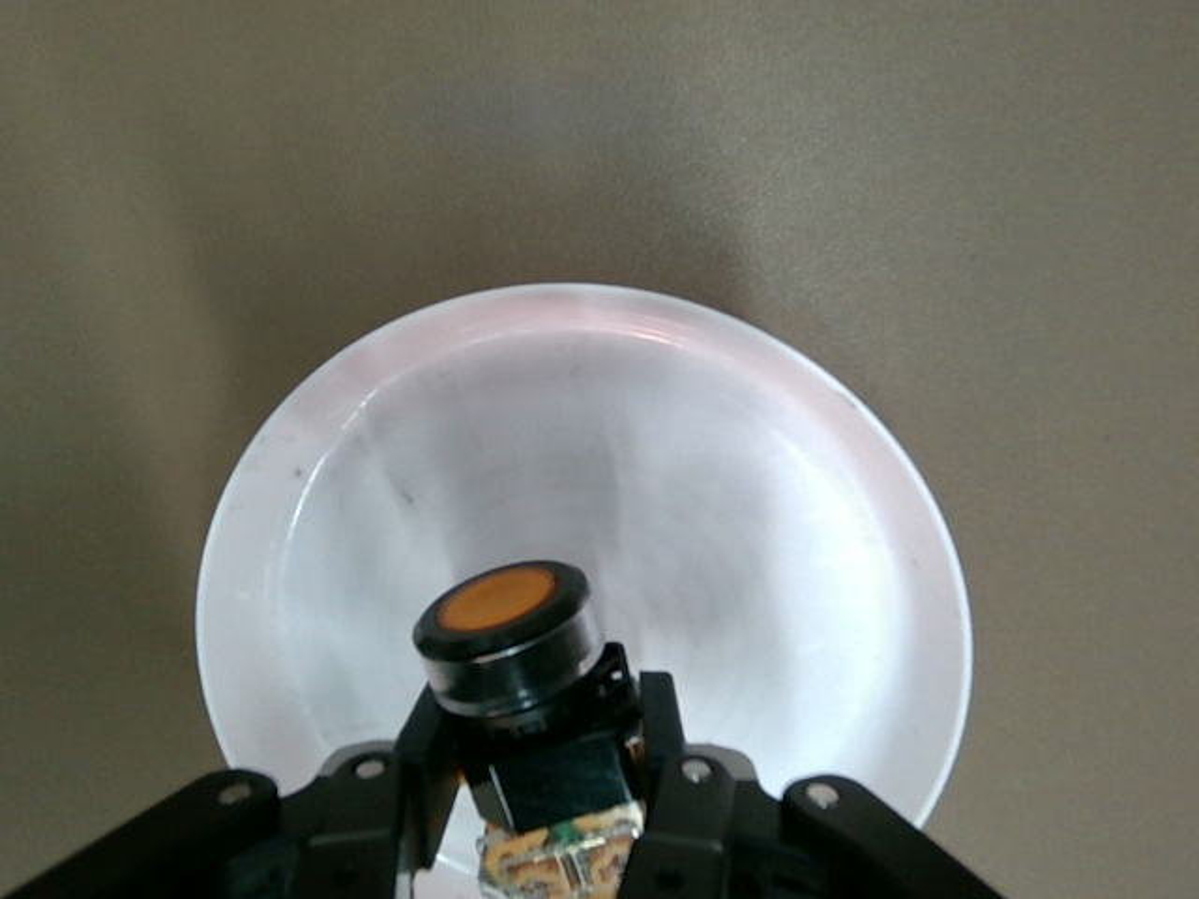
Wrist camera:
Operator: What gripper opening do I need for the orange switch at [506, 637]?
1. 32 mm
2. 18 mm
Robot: 1
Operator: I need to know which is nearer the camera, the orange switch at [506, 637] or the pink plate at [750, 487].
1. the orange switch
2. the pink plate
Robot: 1
